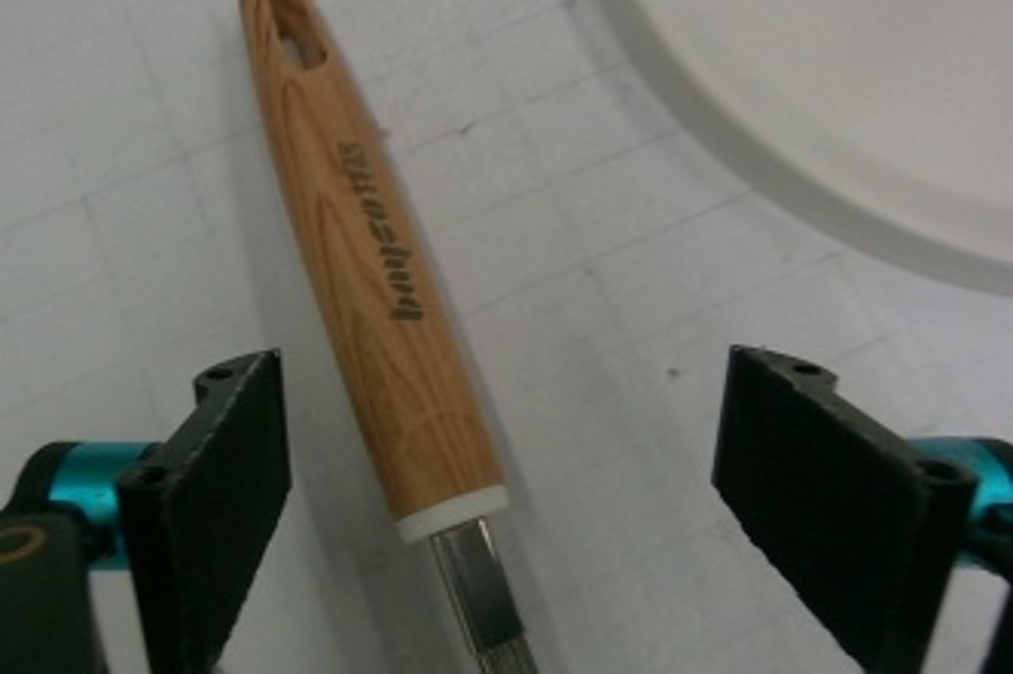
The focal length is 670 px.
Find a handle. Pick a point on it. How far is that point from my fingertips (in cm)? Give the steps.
Where the fingertips would meet: at (485, 404), depth: about 11.2 cm
Handle: at (355, 230), depth: about 11.8 cm
Ahead = object depth - fingertip depth = 11.8 - 11.2 = 0.6 cm
Right of the fingertips: about -2.2 cm
Down from the fingertips: about -3.0 cm
Total distance = sqrt(ahead^2 + right^2 + down^2) = sqrt(0.6^2 + (-2.2)^2 + (-3.0)^2) = 3.8 cm
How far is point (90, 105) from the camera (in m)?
0.149
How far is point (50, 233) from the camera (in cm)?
14.4
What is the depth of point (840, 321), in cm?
13.4
